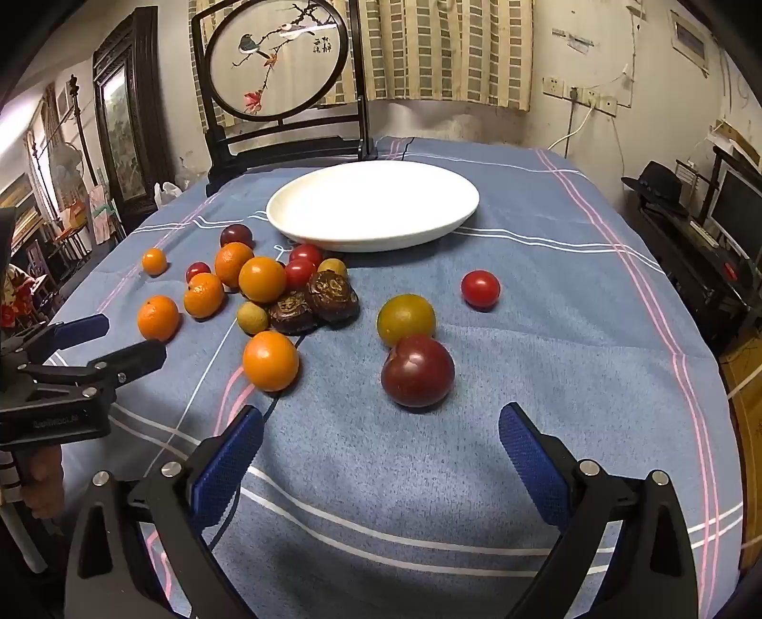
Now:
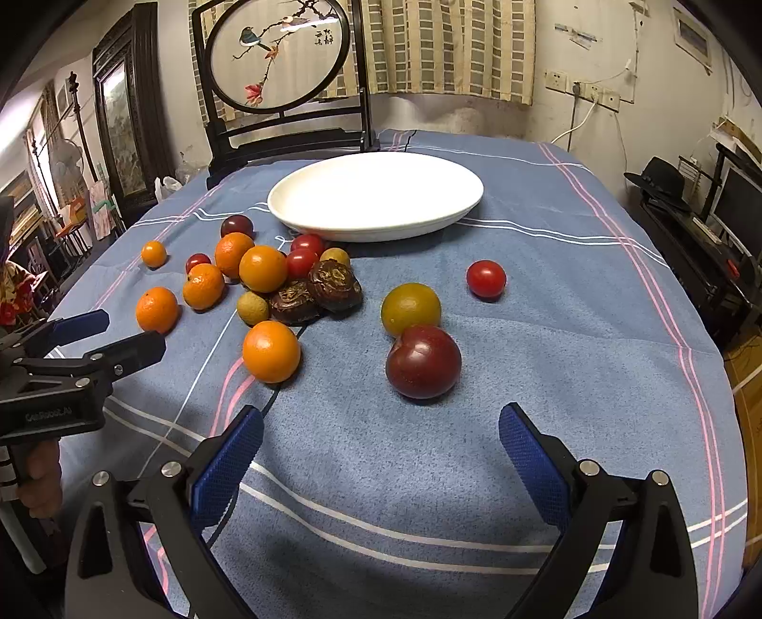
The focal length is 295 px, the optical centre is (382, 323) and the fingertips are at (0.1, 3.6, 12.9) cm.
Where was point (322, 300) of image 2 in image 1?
[320, 311]
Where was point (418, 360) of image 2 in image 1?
[412, 369]
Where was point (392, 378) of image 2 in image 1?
[387, 387]
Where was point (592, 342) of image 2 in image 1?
[585, 350]
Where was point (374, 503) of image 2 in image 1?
[370, 507]
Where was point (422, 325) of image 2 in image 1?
[416, 336]
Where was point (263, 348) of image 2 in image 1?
[263, 358]
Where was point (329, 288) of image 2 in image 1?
[327, 299]
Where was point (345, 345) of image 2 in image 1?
[342, 354]
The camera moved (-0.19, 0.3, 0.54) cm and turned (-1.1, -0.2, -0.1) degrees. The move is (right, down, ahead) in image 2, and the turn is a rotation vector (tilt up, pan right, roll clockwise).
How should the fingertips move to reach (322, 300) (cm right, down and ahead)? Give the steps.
In image 1: (320, 311)
Lens distortion: small
Without the rotation = (320, 311) rotated by (1.1, 0.2, 0.1) degrees = (321, 305)
Parallax in y = 305 - 300 = 5 px, too small to triangulate
Depth by eye ≈ 19.7 cm
Right of the camera = (x - centre x) × depth / focal length = (322 - 382) × 19.7 / 295 = -4.0 cm
Down from the camera = (y - centre y) × depth / focal length = (300 - 323) × 19.7 / 295 = -1.5 cm
From the fingertips = (right, down, depth) - fingertips = (-4.0, -1.5, 19.7) - (0.1, 3.6, 12.9) = (-4.1, -5.1, 6.8) cm
Between the fingers? no
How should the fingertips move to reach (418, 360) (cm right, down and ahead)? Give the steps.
In image 1: (412, 369)
Lens distortion: small
Without the rotation = (412, 369) rotated by (1.1, 0.2, 0.1) degrees = (413, 363)
Parallax in x = 413 - 418 = -5 px, too small to triangulate
Depth by eye ≈ 14.6 cm
Right of the camera = (x - centre x) × depth / focal length = (418 - 382) × 14.6 / 295 = 1.8 cm
Down from the camera = (y - centre y) × depth / focal length = (360 - 323) × 14.6 / 295 = 1.8 cm
From the fingertips = (right, down, depth) - fingertips = (1.8, 1.8, 14.6) - (0.1, 3.6, 12.9) = (1.7, -1.8, 1.7) cm
Between the fingers? no
